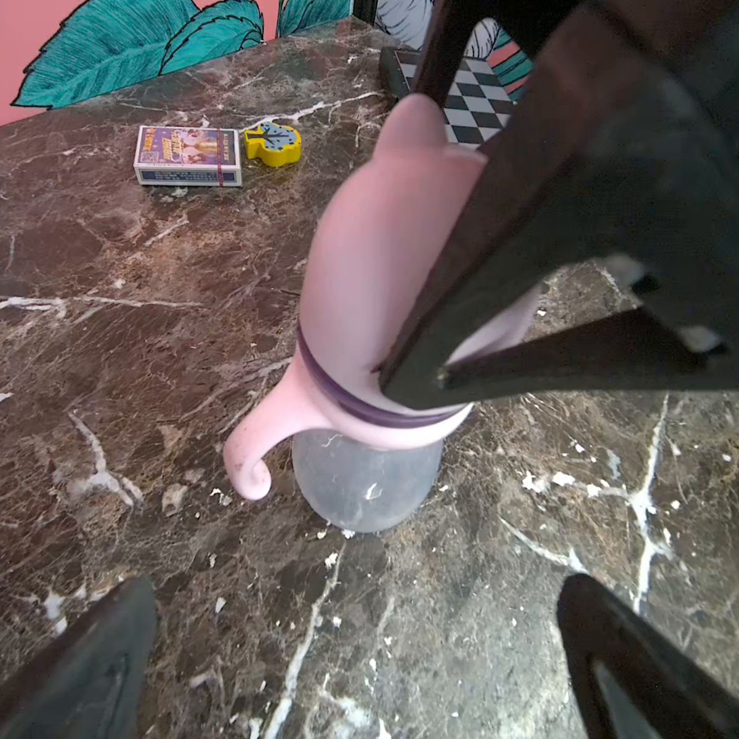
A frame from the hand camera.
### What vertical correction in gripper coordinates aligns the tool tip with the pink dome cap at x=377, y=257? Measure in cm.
6.4 up

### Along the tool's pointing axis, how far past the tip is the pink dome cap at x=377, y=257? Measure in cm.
3.5

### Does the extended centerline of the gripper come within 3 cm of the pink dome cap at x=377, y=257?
no

